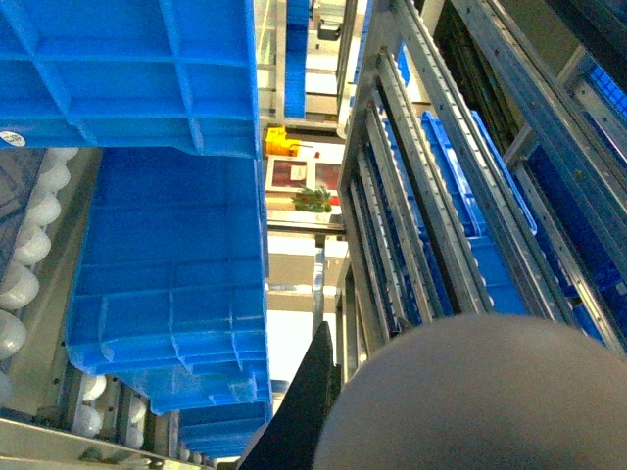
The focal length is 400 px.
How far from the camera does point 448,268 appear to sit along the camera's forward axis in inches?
28.99

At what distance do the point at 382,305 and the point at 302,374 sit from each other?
3.174ft

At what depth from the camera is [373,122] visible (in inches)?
41.61

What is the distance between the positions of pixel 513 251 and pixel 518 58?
263 mm

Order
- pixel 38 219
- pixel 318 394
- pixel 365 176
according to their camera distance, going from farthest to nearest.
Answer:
pixel 365 176, pixel 38 219, pixel 318 394

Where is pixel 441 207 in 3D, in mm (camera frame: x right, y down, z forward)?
(224, -69, 747)

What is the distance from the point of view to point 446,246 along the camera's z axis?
72.5 centimetres

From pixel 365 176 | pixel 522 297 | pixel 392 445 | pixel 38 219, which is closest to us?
pixel 392 445

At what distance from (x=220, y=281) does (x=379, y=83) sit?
2.707 feet

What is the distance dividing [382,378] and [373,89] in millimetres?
1039

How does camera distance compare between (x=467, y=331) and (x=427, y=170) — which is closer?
(x=467, y=331)

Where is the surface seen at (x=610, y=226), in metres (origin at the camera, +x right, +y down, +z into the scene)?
(0.302, -0.017, 0.409)

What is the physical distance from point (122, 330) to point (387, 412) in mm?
317

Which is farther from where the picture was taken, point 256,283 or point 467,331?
point 256,283

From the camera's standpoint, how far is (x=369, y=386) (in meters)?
0.07

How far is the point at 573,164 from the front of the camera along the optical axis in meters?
0.45

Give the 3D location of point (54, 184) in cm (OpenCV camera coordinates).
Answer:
(-20.5, -4.4, 29.5)

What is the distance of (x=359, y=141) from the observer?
3.746 ft

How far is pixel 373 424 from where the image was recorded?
0.06 meters

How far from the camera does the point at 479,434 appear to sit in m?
0.06

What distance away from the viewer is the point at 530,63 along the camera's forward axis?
51.7 cm

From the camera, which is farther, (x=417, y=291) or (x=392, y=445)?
(x=417, y=291)

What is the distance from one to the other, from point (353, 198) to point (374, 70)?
1.341ft
